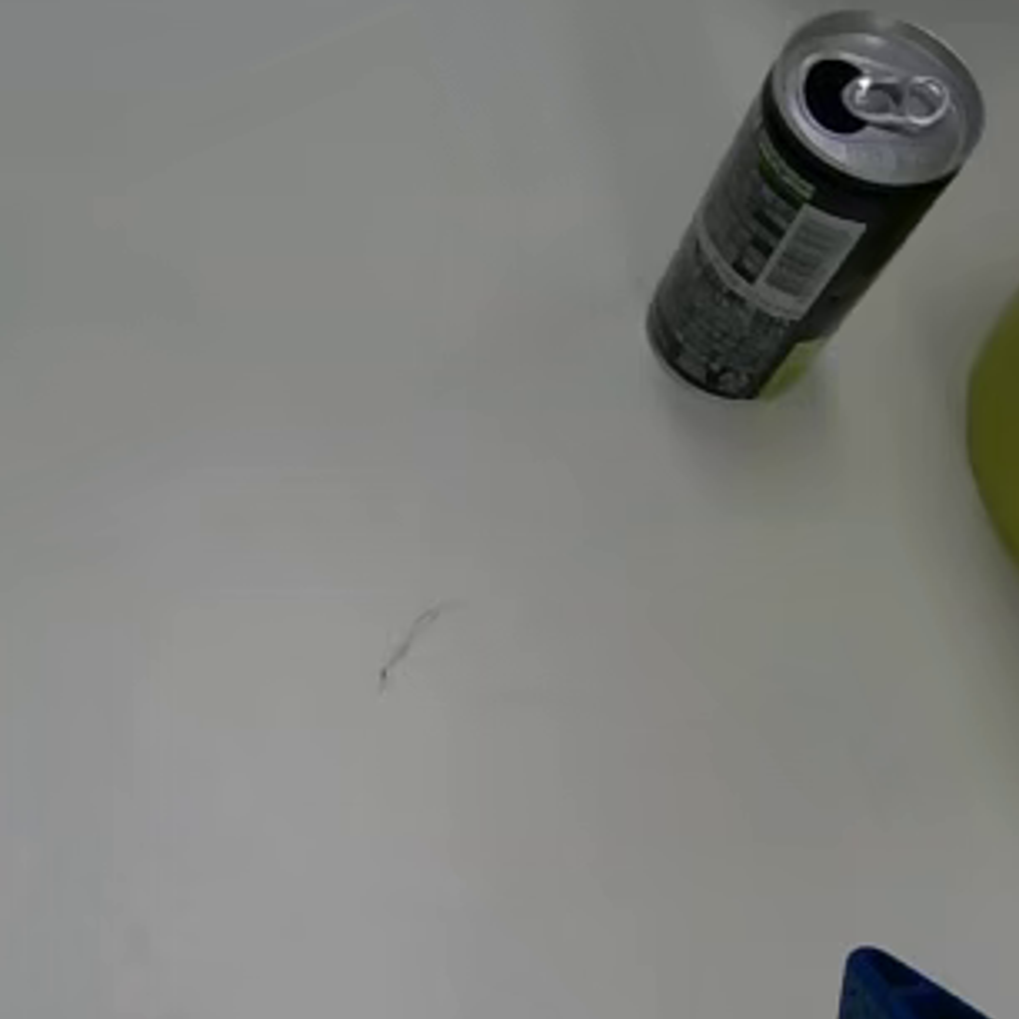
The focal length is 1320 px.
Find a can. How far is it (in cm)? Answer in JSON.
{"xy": [844, 138], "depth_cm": 30.9}
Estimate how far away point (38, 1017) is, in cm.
30.9
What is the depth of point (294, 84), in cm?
41.8
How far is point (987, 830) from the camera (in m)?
0.36
